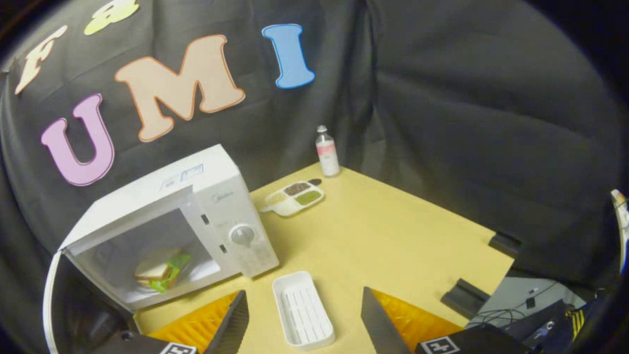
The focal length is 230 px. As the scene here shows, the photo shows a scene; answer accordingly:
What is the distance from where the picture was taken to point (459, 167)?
2.502 ft

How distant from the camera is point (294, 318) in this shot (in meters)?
0.300

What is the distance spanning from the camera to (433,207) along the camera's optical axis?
50.0 centimetres

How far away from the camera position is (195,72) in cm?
54.8

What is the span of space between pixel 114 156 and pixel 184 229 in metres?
0.367

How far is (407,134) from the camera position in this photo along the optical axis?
0.908 m

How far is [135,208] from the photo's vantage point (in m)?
0.284

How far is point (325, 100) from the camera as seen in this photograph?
812 mm

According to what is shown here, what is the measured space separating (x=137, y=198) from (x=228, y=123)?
0.422 meters

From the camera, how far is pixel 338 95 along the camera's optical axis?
83.2 cm

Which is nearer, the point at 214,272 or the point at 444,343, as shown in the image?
the point at 444,343

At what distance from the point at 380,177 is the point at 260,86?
72.0 centimetres

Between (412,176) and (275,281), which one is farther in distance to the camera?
(412,176)

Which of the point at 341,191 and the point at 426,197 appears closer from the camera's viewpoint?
the point at 341,191

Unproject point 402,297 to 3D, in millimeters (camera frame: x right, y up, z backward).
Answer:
(154, -223, -306)

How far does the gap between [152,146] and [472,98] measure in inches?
42.09

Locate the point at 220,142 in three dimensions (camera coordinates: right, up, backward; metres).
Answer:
(-0.303, 0.134, -0.678)

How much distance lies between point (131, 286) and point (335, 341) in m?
0.488

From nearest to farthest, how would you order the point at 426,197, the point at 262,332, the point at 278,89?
the point at 262,332
the point at 278,89
the point at 426,197

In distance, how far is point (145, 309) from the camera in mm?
324

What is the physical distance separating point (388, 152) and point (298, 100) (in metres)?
0.513

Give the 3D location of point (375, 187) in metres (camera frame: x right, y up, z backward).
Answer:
(0.181, -0.032, -0.645)

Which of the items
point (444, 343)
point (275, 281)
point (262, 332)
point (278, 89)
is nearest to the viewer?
point (444, 343)
